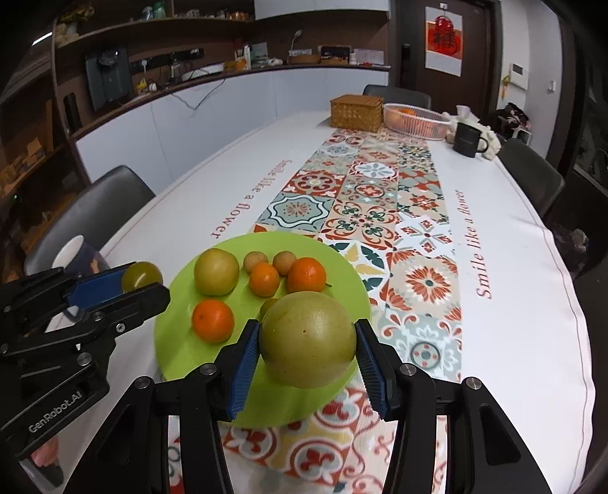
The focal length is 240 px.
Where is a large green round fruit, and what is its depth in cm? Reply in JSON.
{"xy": [308, 340], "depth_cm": 9.3}
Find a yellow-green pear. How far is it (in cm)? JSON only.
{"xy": [217, 272], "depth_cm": 21.6}
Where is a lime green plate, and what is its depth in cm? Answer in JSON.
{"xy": [179, 353], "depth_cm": 18.6}
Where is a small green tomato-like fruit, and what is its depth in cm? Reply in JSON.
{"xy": [141, 276], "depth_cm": 11.1}
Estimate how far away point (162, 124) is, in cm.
76.8
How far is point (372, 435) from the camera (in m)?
0.14
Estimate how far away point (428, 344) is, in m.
0.20
